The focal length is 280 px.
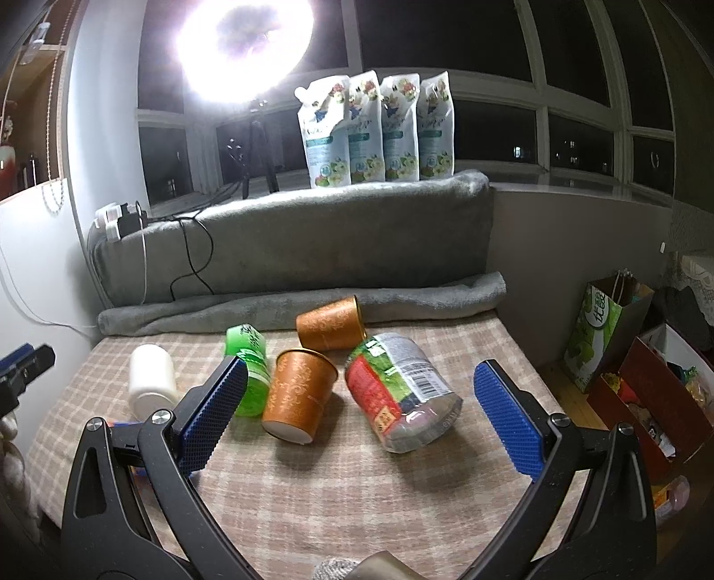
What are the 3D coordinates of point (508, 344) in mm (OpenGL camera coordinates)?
(209, -87, -335)

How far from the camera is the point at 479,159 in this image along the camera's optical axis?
1.083 metres

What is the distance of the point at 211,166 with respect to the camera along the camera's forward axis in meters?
1.041

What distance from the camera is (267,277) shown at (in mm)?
443

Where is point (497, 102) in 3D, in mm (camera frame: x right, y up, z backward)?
(641, 827, -948)

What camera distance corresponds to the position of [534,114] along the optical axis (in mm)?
958

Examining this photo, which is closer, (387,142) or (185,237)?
(185,237)

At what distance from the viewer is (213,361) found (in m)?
0.370

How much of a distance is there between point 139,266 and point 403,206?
523 mm

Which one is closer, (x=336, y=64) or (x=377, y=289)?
(x=377, y=289)

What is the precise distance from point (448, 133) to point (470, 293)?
306 millimetres

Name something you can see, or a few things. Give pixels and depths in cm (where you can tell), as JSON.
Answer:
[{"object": "green bottle", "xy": [250, 374]}, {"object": "checked cloth", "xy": [357, 490], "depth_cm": 19.1}]

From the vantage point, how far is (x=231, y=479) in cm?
19.7

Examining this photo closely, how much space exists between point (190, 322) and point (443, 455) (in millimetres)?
449

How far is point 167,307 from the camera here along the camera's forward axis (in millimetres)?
438

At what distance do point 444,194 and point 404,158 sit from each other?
14.2cm

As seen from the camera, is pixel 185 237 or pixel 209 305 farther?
pixel 209 305

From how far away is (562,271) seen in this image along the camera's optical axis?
44.7cm
